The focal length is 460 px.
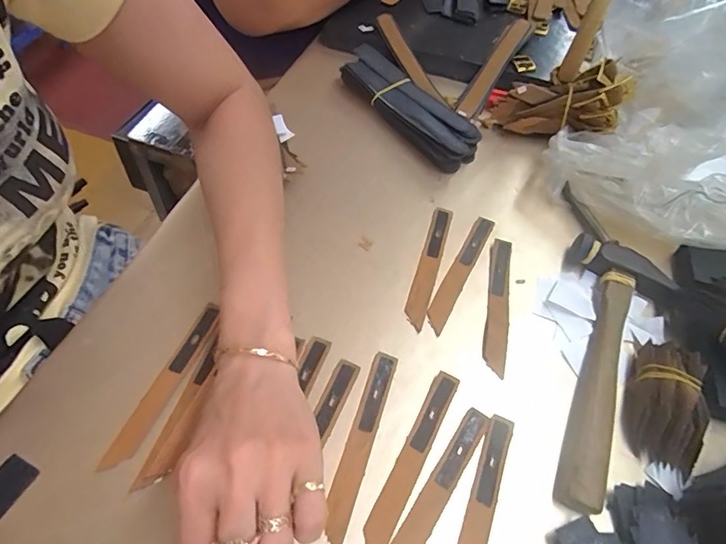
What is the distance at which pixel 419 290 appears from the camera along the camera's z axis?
1.228 ft

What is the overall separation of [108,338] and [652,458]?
0.39m

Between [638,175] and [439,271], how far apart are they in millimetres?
187

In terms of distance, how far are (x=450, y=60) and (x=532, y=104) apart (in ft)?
0.41

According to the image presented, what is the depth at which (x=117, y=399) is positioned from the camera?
31.0cm

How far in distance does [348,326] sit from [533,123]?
0.29 m

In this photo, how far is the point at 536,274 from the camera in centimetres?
38.8

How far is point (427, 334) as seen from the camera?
35.4cm

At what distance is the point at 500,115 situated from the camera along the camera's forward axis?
0.49 metres

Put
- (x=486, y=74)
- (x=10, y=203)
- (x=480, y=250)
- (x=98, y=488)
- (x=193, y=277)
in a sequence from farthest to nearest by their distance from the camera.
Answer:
1. (x=486, y=74)
2. (x=480, y=250)
3. (x=193, y=277)
4. (x=98, y=488)
5. (x=10, y=203)

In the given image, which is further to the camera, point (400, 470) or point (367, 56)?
point (367, 56)

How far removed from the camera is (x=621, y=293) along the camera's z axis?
1.214 feet

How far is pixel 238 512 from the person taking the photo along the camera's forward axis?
0.672ft

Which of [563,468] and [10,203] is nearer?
[10,203]

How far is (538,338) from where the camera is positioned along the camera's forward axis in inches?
14.11

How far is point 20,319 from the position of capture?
322 millimetres

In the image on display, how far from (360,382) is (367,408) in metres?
0.02

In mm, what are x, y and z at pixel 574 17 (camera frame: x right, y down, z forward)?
(266, -321, 580)

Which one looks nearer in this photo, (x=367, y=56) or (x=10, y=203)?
(x=10, y=203)

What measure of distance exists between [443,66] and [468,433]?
41.4cm

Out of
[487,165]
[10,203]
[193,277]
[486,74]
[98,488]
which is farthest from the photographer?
[486,74]

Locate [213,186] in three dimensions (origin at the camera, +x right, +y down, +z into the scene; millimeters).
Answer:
(-108, -62, 333)

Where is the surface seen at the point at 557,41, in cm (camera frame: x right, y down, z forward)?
(25.4, -30.2, 60.2)
